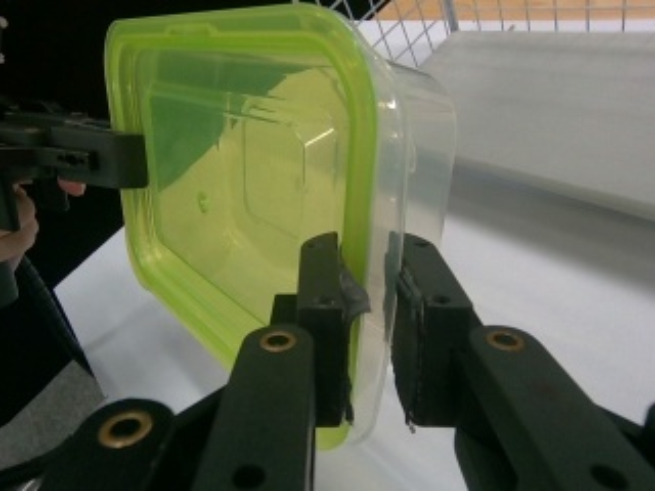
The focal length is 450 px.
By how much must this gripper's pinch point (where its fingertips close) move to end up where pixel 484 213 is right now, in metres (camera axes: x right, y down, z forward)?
(0.099, -0.028, 0.192)

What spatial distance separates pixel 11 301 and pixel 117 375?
136 mm

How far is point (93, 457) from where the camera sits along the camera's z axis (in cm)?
4.7

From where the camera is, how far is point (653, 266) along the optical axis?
235 mm

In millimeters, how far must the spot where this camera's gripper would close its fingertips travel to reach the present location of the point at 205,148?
100

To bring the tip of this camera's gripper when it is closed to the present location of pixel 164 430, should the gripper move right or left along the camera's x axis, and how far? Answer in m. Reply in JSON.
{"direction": "left", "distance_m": 0.027}

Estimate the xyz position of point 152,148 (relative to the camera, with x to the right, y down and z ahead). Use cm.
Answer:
(-7.8, -4.3, 19.8)

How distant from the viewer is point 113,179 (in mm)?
188

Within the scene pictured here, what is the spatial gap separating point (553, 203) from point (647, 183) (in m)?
0.051

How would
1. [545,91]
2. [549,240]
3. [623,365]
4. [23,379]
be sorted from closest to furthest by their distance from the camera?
[623,365] < [549,240] < [545,91] < [23,379]

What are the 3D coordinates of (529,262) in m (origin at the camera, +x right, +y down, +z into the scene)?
(0.122, 0.010, 0.268)

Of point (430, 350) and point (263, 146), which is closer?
point (430, 350)

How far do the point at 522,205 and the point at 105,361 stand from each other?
34.9cm

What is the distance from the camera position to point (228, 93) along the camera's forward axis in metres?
0.162

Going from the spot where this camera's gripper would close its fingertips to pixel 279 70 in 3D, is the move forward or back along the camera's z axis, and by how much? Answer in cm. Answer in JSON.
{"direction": "forward", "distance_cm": 2.2}

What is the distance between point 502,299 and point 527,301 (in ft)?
0.044

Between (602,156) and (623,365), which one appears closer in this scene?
(623,365)

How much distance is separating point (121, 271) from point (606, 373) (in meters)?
0.416

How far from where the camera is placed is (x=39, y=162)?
0.604ft

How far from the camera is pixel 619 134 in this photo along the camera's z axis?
0.909 ft

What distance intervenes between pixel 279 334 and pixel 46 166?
17.2 cm

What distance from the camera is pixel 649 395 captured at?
0.202 metres

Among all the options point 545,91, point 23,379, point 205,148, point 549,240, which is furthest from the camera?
point 23,379

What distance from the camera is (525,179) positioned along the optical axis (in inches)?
11.55

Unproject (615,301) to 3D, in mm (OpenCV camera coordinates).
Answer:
(151, 30, 233)

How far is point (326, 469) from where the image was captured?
0.796 feet

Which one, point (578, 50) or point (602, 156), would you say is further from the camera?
point (578, 50)
